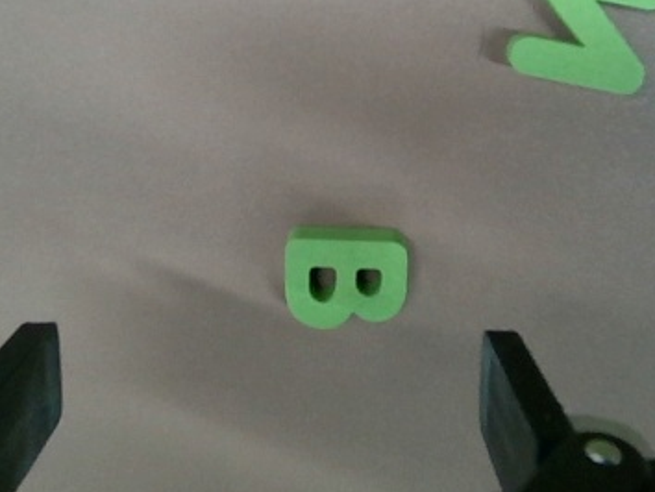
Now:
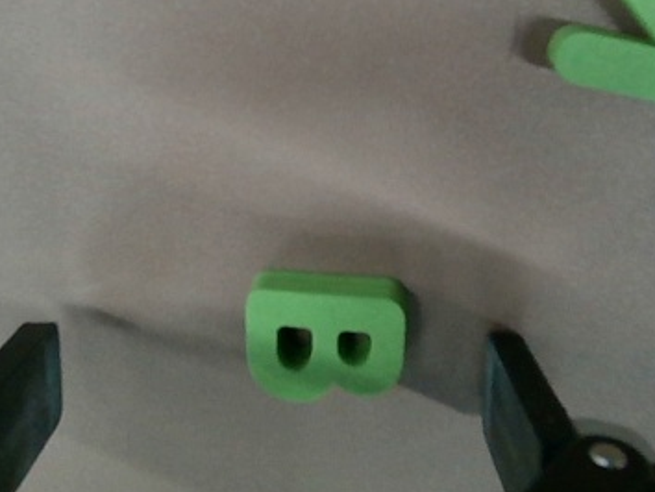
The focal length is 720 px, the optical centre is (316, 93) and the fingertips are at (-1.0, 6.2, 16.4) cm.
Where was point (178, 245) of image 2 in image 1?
[225, 211]
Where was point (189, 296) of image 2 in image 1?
[237, 249]
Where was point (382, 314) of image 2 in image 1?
[390, 254]
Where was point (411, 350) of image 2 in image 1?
[412, 285]
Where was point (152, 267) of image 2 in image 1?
[208, 226]
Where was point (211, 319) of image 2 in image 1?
[255, 266]
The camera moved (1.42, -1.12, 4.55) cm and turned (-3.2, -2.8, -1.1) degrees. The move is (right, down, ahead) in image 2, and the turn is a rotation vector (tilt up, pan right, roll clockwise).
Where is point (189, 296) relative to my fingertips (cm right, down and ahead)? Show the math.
Same point in image 1: (237, 249)
Lens distortion: small
Without the rotation = (237, 249) rotated by (3.2, 2.8, 1.1) degrees = (271, 206)
Disparity in y = 206 - 296 = -90 px
Pixels from centre = 206 - 93 = 113 px
Depth = (focal length * move down - pixels from centre * move ahead) / disparity = (720 * (-1.12) - 113 * 4.55) / (-90) = (-806.4 - 514.15) / (-90) = -1320.55 / (-90) = 14.7 cm
Right of the camera = (x - centre x) * depth / focal length = (189 - 316) * 14.7 / 720 = -2.6 cm
Down from the camera = (y - centre y) * depth / focal length = (296 - 93) * 14.7 / 720 = 4.1 cm
From the fingertips = (right, down, depth) - fingertips = (-2.6, 4.1, 14.7) - (-1.0, 6.2, 16.4) = (-1.6, -2.1, -1.7) cm
Between the fingers? no
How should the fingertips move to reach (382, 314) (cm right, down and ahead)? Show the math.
Same point in image 1: (390, 254)
Lens distortion: small
Without the rotation = (390, 254) rotated by (3.2, 2.8, 1.1) degrees = (422, 215)
Disparity in y = 215 - 314 = -99 px
Pixels from centre = 215 - 93 = 122 px
Depth = (focal length * move down - pixels from centre * move ahead) / disparity = (720 * (-1.12) - 122 * 4.55) / (-99) = (-806.4 - 555.1) / (-99) = -1361.5 / (-99) = 13.8 cm
Right of the camera = (x - centre x) * depth / focal length = (382 - 316) * 13.8 / 720 = 1.3 cm
Down from the camera = (y - centre y) * depth / focal length = (314 - 93) * 13.8 / 720 = 4.2 cm
From the fingertips = (right, down, depth) - fingertips = (1.3, 4.2, 13.8) - (-1.0, 6.2, 16.4) = (2.3, -2.0, -2.6) cm
Between the fingers? no
